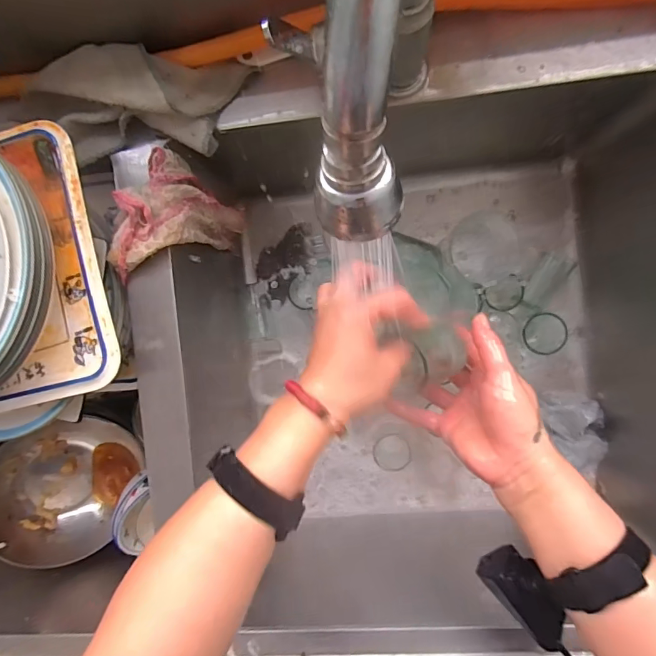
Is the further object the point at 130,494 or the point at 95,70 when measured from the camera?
the point at 130,494

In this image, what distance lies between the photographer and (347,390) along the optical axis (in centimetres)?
29.7

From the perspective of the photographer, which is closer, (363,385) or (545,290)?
(363,385)

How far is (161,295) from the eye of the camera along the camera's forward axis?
0.436 meters

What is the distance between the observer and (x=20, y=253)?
0.349m

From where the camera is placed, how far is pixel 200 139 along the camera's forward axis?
0.414 m

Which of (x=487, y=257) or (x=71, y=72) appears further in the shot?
(x=487, y=257)

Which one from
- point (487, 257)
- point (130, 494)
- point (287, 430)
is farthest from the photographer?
point (487, 257)

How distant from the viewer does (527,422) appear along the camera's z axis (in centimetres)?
31.9

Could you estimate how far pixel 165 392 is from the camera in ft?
1.446

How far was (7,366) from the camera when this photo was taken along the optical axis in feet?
1.162

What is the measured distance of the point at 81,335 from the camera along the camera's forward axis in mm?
397

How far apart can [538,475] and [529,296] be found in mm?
359

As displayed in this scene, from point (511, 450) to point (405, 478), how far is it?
0.358 metres

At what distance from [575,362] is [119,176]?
628 millimetres

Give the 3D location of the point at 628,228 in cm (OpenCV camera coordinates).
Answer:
(37.2, -12.3, 53.5)

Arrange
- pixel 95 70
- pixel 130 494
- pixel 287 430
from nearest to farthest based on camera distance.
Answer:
pixel 287 430
pixel 95 70
pixel 130 494

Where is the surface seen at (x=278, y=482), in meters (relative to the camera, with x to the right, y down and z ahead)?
(-0.033, 0.103, 0.288)

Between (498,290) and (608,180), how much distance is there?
0.610ft

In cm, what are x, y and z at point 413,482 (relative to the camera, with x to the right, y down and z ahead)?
(12.8, 23.2, 64.8)

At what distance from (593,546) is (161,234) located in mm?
435

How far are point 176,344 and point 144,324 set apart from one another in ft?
0.128

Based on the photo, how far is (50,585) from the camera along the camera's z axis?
575mm
